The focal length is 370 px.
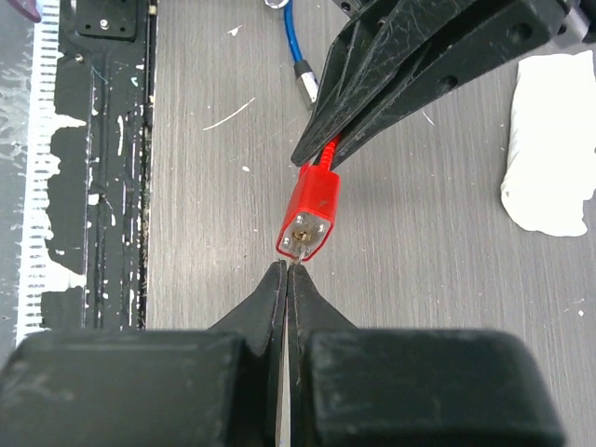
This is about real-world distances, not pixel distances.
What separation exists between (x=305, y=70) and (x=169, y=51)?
17.8 centimetres

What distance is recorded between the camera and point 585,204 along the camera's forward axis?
54.5 cm

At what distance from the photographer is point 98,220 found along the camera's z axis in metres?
0.428

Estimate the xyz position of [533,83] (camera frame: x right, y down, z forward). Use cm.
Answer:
(34.8, -21.0, 52.5)

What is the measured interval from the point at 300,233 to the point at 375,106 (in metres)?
0.074

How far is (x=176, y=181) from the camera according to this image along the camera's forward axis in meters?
0.450

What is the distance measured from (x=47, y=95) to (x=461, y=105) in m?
0.549

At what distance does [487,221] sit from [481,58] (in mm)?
420

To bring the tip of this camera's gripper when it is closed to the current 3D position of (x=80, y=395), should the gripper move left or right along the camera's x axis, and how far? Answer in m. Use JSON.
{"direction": "left", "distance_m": 0.016}

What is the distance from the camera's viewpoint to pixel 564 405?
50.0cm

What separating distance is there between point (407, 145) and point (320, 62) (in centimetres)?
16.5

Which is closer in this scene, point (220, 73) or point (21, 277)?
point (21, 277)

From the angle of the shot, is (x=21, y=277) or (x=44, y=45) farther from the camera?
(x=44, y=45)

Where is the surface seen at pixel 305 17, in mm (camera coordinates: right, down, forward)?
(18, -293, 506)

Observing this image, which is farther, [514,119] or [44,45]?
[514,119]

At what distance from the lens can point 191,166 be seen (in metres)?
0.455

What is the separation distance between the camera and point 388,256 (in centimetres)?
48.4

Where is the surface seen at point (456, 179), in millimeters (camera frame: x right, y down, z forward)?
(231, -69, 515)

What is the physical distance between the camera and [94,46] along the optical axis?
449 millimetres

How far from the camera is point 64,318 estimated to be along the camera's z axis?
16.03 inches

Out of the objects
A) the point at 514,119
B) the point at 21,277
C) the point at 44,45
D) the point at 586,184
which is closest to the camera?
the point at 21,277

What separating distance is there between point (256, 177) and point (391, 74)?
31.7 centimetres

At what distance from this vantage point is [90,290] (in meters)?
0.418

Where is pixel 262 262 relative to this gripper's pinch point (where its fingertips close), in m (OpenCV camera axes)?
(-0.036, 0.025, 0.306)

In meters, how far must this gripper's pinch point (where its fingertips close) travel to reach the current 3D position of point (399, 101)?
0.094

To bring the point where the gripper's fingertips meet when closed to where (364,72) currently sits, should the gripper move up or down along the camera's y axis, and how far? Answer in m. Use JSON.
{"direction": "up", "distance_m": 0.088}

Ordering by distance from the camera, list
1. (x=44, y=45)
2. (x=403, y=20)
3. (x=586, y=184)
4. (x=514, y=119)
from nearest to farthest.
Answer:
(x=403, y=20) < (x=44, y=45) < (x=586, y=184) < (x=514, y=119)
